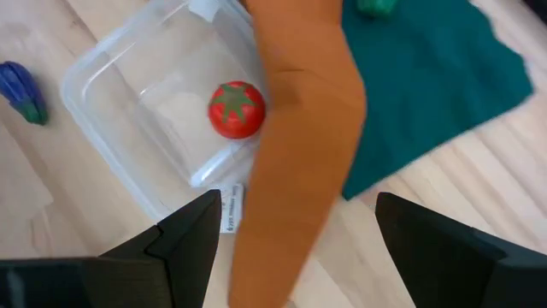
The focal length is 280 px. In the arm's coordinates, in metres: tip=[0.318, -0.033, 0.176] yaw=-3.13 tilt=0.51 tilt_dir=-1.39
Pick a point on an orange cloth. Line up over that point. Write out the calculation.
Orange cloth: pixel (316, 115)
Where the gripper would land: (297, 199)
Gap right in the image ≈ 0.015 m
Gap up in the image ≈ 0.063 m
Image right, in the arm's axes = (cos(yaw), sin(yaw)) = (cos(-3.13), sin(-3.13)) = (-1.000, -0.012)
Image up, in the arm's axes = (-sin(yaw), cos(yaw)) = (0.012, -1.000)
Move = gap right * image right + gap up * image up = 0.015 * (-1.000, -0.012) + 0.063 * (0.012, -1.000) = (-0.014, -0.063) m
New position = tip + move = (0.318, -0.033) + (-0.014, -0.063) = (0.304, -0.096) m
Length of the move = sqrt((-0.014)^2 + (-0.063)^2) = 0.065 m
Lined up to begin with (within 0.02 m)? 0.065 >= 0.02, so no
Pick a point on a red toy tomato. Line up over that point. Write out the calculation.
Red toy tomato: pixel (236, 106)
Where the gripper would land: (297, 199)
Gap right in the image ≈ -0.054 m
Gap up in the image ≈ 0.082 m
Image right, in the arm's axes = (cos(yaw), sin(yaw)) = (cos(-3.13), sin(-3.13)) = (-1.000, -0.012)
Image up, in the arm's axes = (-sin(yaw), cos(yaw)) = (0.012, -1.000)
Move = gap right * image right + gap up * image up = -0.054 * (-1.000, -0.012) + 0.082 * (0.012, -1.000) = (0.055, -0.081) m
New position = tip + move = (0.318, -0.033) + (0.055, -0.081) = (0.373, -0.114) m
Length of the move = sqrt(0.055^2 + (-0.081)^2) = 0.098 m
Lined up to begin with (within 0.02 m)? 0.098 >= 0.02, so no
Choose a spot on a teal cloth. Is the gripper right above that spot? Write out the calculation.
Teal cloth: pixel (445, 77)
Where the gripper would land: (297, 199)
Gap right in the image ≈ 0.154 m
Gap up in the image ≈ 0.126 m
Image right, in the arm's axes = (cos(yaw), sin(yaw)) = (cos(-3.13), sin(-3.13)) = (-1.000, -0.012)
Image up, in the arm's axes = (-sin(yaw), cos(yaw)) = (0.012, -1.000)
Move = gap right * image right + gap up * image up = 0.154 * (-1.000, -0.012) + 0.126 * (0.012, -1.000) = (-0.152, -0.128) m
New position = tip + move = (0.318, -0.033) + (-0.152, -0.128) = (0.166, -0.161) m
Length of the move = sqrt((-0.152)^2 + (-0.128)^2) = 0.199 m
Lined up (within 0.02 m)? 0.199 >= 0.02, so no
